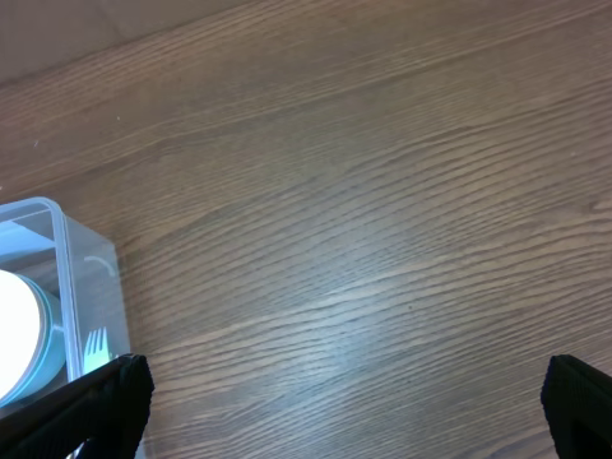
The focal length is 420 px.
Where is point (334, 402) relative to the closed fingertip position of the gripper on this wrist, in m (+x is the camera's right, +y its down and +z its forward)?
(0.018, 0.118, 0.269)

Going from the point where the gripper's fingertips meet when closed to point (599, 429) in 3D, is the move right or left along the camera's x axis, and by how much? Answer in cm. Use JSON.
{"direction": "right", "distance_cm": 4.5}

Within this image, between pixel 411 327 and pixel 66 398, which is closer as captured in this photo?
pixel 66 398

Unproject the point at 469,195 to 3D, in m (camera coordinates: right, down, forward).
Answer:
(0.163, -0.034, 0.398)

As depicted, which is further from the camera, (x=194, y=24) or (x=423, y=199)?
(x=194, y=24)

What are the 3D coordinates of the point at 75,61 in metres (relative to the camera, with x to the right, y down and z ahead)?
(-0.282, -0.207, 0.530)

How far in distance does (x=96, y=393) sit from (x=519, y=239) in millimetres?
384

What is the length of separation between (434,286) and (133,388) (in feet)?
1.074

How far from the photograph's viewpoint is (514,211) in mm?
386

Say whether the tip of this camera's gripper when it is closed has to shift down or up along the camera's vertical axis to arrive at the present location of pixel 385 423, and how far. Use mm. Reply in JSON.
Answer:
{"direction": "down", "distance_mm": 133}

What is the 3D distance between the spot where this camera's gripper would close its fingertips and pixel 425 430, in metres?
0.300

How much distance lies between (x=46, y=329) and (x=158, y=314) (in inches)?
3.56

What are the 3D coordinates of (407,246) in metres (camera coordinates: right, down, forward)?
(0.099, 0.017, 0.394)

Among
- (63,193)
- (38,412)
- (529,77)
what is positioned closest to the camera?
(38,412)

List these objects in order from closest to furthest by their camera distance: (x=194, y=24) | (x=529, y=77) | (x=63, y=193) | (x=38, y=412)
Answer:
(x=38, y=412)
(x=529, y=77)
(x=63, y=193)
(x=194, y=24)

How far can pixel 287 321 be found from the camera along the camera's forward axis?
39.2 cm

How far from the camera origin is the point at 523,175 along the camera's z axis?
39.5 cm

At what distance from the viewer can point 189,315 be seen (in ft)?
1.346

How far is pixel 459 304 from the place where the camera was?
0.370 m

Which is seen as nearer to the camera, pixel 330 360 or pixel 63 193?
pixel 330 360

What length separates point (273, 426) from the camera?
1.205 ft

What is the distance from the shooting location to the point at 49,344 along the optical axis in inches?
14.50

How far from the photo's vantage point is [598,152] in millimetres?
388

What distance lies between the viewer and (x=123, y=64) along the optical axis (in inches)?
20.44

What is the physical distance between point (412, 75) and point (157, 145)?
295 millimetres

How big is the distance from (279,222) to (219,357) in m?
0.141
